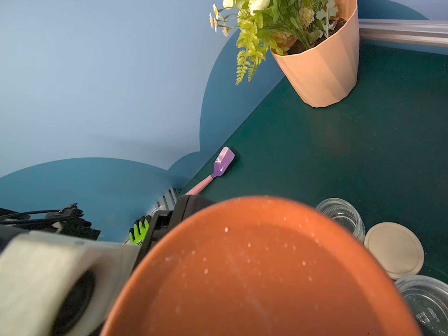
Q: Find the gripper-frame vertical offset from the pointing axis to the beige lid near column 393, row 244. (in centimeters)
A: 16.3cm down
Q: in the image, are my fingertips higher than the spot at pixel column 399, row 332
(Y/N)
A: Y
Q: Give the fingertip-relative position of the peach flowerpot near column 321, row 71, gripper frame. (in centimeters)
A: 14.3cm to the right, 6.5cm up, 40.9cm forward
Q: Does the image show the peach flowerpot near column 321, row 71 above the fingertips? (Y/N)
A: Y
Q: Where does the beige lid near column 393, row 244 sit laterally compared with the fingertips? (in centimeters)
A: 22.6cm to the right
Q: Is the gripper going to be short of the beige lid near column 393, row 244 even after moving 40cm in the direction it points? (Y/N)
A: N
